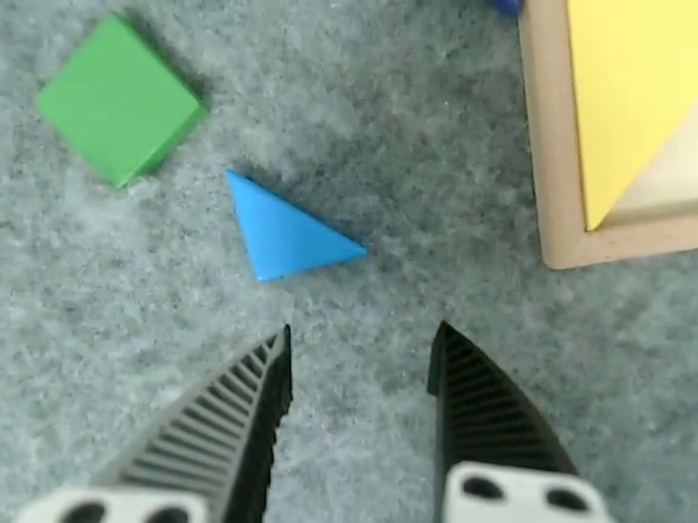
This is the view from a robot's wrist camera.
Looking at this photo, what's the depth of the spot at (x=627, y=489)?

16.5 cm.

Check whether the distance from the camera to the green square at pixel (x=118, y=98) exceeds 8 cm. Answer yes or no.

Yes.

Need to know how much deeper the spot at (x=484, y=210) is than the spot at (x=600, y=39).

2.1 cm.

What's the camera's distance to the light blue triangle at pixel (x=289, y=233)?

14.2 cm.

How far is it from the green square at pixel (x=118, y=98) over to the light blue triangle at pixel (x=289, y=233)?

5.9 cm.

